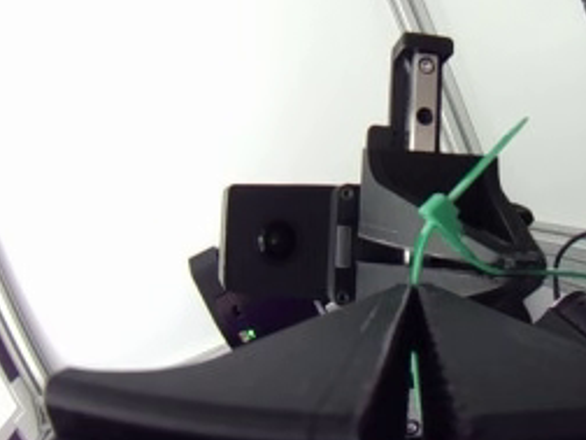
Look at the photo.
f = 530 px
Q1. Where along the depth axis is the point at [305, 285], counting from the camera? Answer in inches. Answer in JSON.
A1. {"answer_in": 8.4}

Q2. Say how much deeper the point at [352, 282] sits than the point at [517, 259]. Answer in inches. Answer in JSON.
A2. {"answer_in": 3.6}

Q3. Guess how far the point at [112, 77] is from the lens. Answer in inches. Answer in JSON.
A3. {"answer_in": 28.9}

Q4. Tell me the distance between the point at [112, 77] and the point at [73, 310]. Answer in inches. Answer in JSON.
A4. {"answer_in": 13.8}

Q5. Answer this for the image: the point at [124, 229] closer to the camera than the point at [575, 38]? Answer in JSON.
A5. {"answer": false}

